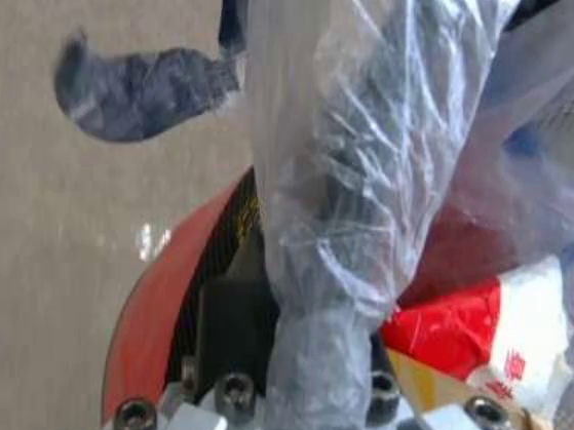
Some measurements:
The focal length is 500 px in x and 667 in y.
Q1. What's the distance from my viewpoint to the surface at (33, 166)? (Unit: m)
A1. Around 0.530 m.

Q2. Check if the surface at (69, 3) is closer to camera than the surface at (230, 347). Return a boolean.
A2. false

Q3. How far away does the surface at (76, 237) sit from the point where this was shot? (Unit: m)
A3. 0.532 m, roughly.

Q4. How much more distant than the surface at (573, 216) is the surface at (82, 352)? (Unit: m)
A4. I'd say 0.302 m.

Q5. If I'm looking through this camera, how far away is the surface at (562, 38)? (Unit: m)
A5. Somewhere near 0.155 m.

Q6. I want to know how far the surface at (573, 216) is from the surface at (69, 3). (Unit: m)
A6. Roughly 0.637 m.

